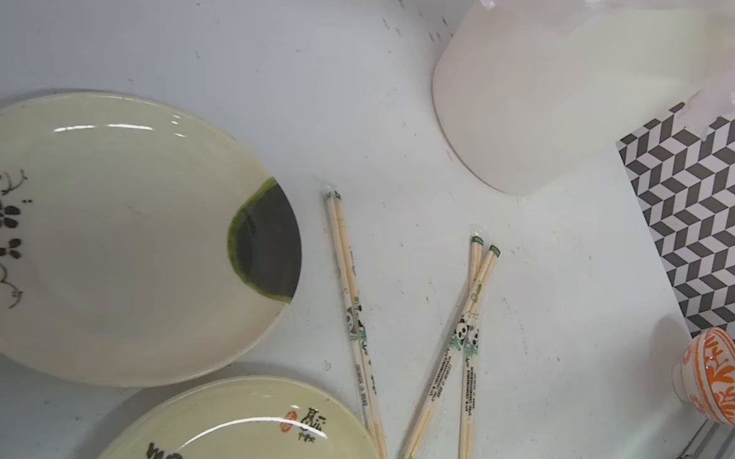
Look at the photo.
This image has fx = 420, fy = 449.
Q: From where the camera is, is the plate at column 95, row 283 the more distant one compared to point column 517, row 132?
A: nope
Q: Say the depth of point column 55, row 134. (in cm)
A: 28.1
Q: please estimate depth for point column 424, row 239
(in cm)
A: 36.8
Q: Estimate the distance that separates the plate at column 95, row 283 and point column 702, row 431. (in cm)
A: 61.5
